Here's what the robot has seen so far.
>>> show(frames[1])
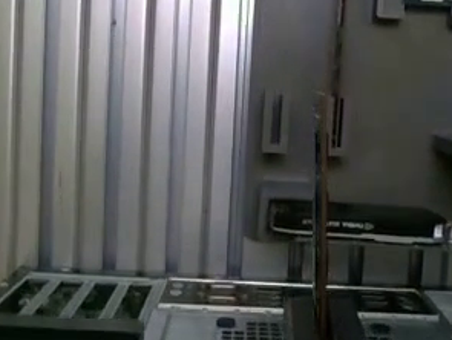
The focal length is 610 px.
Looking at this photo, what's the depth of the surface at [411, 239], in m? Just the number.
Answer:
0.303
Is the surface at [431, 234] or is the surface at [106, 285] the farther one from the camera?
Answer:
surface at [106, 285]
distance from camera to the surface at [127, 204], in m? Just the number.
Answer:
0.385
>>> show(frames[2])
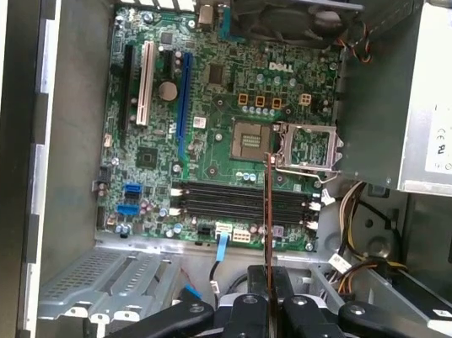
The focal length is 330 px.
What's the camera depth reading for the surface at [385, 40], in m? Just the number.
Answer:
0.269
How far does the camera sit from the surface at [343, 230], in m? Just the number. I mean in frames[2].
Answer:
0.375
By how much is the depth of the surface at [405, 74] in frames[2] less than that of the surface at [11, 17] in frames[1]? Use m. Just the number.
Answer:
0.137
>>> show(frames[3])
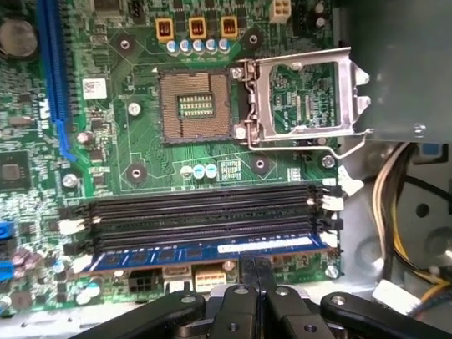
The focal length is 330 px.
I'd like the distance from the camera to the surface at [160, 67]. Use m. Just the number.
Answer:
0.194
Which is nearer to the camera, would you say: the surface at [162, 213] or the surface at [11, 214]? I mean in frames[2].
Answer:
surface at [11, 214]
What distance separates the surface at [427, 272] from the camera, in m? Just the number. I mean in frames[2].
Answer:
0.317
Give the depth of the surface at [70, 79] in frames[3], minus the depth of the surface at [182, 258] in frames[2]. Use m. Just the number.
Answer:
-0.199
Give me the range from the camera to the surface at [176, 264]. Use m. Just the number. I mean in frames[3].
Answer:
0.182
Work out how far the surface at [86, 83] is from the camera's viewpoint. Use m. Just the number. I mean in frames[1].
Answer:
0.375
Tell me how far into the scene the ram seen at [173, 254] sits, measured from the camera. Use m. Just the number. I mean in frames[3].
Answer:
0.190
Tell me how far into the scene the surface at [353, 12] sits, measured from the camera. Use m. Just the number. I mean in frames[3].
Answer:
0.192
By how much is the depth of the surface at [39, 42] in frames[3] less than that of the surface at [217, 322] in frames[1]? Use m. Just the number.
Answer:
0.137
